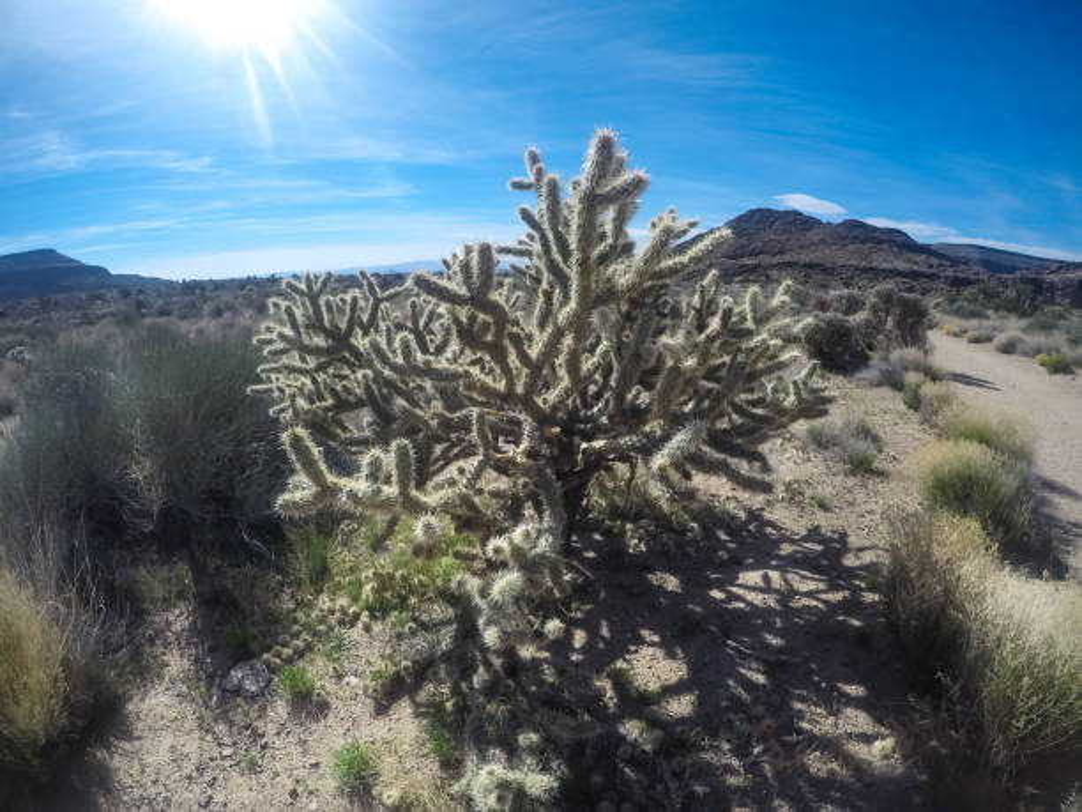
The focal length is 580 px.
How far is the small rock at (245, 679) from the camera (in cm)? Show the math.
Opposite edges: (221, 680), (270, 680)
True size ≈ 29.3 cm
Size in the image = 270 - 221 = 49 px
Distance from the camera = focal length · true size / size in the image = 580 · 29.3 / 49 = 346.8 cm
